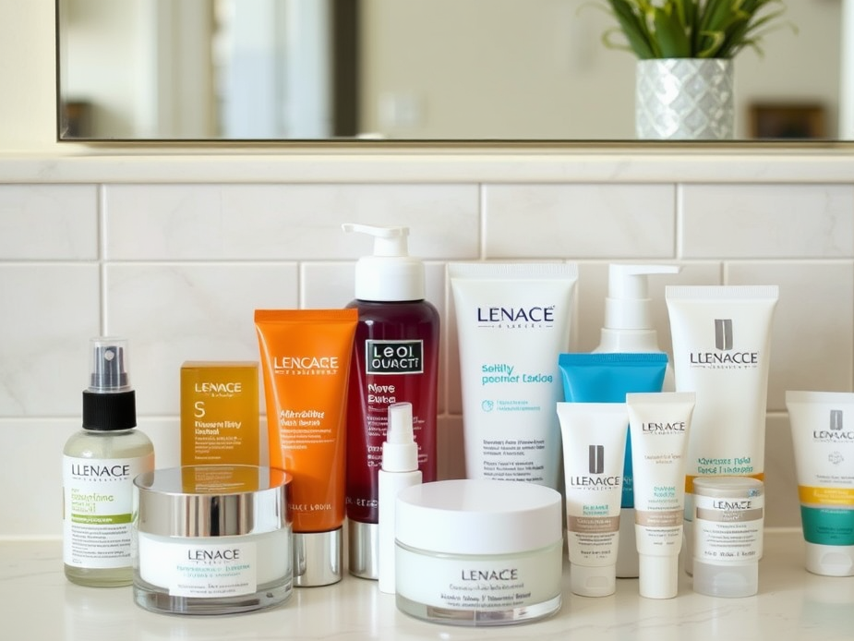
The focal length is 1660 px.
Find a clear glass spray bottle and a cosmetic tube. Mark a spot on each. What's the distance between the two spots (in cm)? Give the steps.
Clear glass spray bottle: at (102, 474), depth ~ 76.9 cm
Cosmetic tube: at (723, 380), depth ~ 78.9 cm
Gap across the image ~ 29.5 cm
Depth gap = 78.9 - 76.9 = 2.0 cm
Total distance = sqrt(gap across the image**2 + depth gap**2) = sqrt(29.5**2 + 2.0**2) = 29.6 cm
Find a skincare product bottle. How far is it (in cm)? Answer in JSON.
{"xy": [388, 380], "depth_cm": 78.4}
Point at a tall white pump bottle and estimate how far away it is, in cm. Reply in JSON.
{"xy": [631, 341], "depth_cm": 80.8}
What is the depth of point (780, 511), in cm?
88.4
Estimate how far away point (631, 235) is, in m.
0.867
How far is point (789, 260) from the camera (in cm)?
87.3
